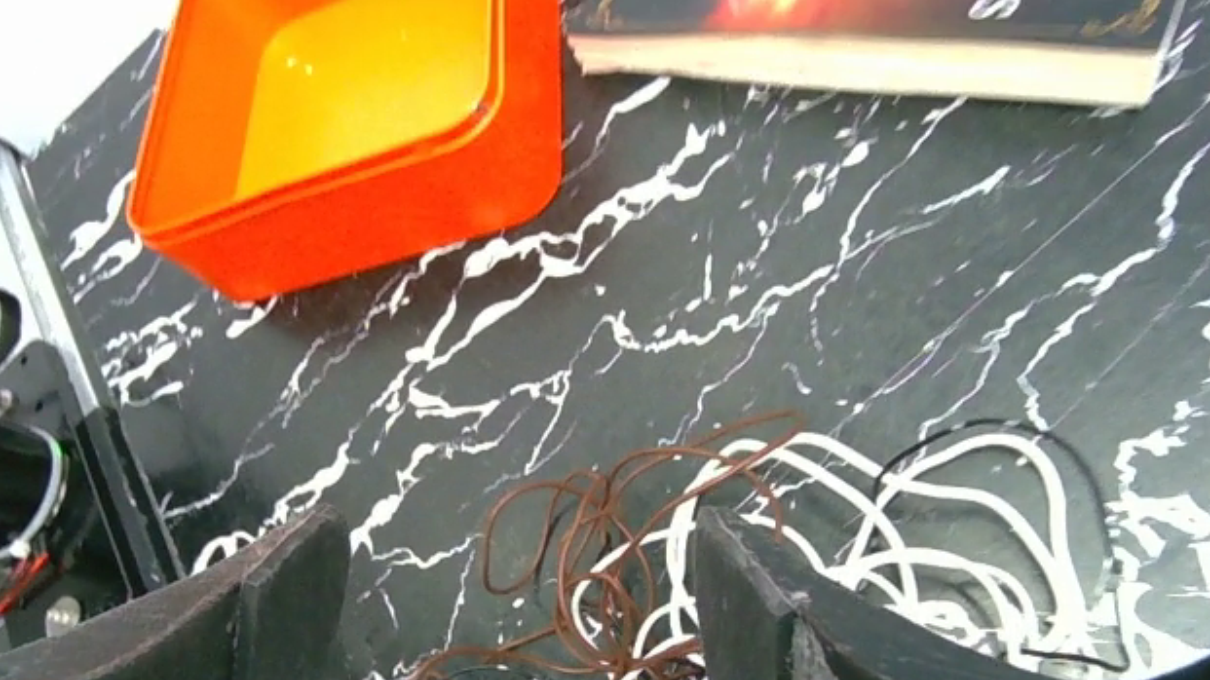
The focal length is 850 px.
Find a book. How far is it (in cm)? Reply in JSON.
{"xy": [1041, 26], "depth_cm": 26.2}
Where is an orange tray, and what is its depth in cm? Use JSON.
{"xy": [353, 129], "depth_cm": 41.4}
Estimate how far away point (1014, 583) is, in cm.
22.5
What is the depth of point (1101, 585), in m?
0.218
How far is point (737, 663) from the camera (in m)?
0.116
